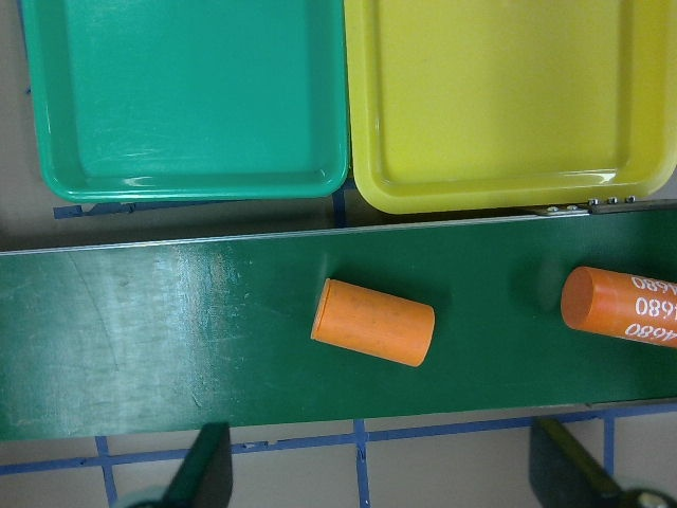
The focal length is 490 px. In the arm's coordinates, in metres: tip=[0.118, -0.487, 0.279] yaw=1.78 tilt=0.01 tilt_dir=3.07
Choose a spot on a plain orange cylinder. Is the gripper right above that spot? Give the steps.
Plain orange cylinder: pixel (367, 322)
Where the gripper would land: (357, 308)
Offset right in the picture ≈ 0.007 m
Offset up in the picture ≈ -0.010 m
Picture right, in the arm's axes = (cos(yaw), sin(yaw)) = (cos(1.78), sin(1.78)) = (-0.208, 0.978)
Picture up, in the arm's axes = (-sin(yaw), cos(yaw)) = (-0.978, -0.208)
Move = offset right × picture right + offset up × picture up = 0.007 × (-0.208, 0.978) + (-0.010) × (-0.978, -0.208) = (0.008, 0.009) m
Target = tip + move = (0.118, -0.487) + (0.008, 0.009) = (0.126, -0.478) m
Length of the move = √(0.008² + 0.009²) = 0.012 m
Lined up (within 0.02 m)? 0.012 < 0.02, so yes
